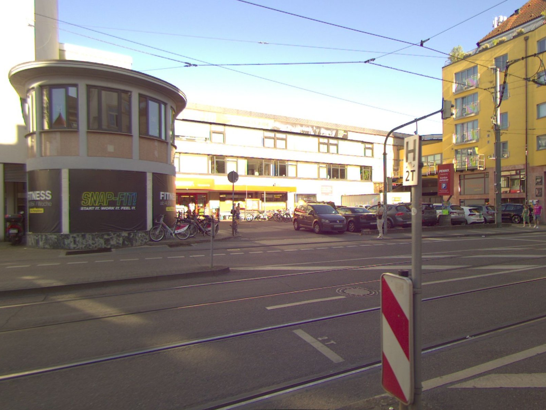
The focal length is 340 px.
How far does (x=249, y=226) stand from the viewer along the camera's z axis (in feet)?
69.1

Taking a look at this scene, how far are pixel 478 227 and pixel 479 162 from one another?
16499 mm

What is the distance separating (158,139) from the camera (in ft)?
49.4

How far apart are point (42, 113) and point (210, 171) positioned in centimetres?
2022

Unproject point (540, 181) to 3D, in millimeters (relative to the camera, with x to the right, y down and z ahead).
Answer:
(23965, -2011, 28551)

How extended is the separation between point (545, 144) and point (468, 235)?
64.1 ft

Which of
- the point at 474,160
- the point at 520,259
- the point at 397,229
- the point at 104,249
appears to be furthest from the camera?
the point at 474,160

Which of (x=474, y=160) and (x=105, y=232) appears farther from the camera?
(x=474, y=160)

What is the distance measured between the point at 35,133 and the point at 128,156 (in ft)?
11.0

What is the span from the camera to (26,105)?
14391 millimetres

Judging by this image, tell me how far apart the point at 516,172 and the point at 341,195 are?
19.4 m

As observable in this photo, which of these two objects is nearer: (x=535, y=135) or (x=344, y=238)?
(x=344, y=238)

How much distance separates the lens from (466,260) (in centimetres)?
871

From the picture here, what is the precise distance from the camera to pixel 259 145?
35.8 metres

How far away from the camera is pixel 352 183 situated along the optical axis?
4163cm

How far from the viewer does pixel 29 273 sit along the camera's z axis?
25.3 ft

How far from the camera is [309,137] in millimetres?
39161

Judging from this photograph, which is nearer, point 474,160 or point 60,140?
point 60,140

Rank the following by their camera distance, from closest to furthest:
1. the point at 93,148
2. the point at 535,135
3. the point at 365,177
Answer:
the point at 93,148 < the point at 535,135 < the point at 365,177

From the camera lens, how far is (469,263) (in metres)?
8.21

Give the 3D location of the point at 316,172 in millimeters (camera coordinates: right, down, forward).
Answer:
(5235, -3662, 39647)

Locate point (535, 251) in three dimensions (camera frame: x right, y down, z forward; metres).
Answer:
(8.29, 1.42, 10.07)

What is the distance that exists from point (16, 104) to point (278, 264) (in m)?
15.2
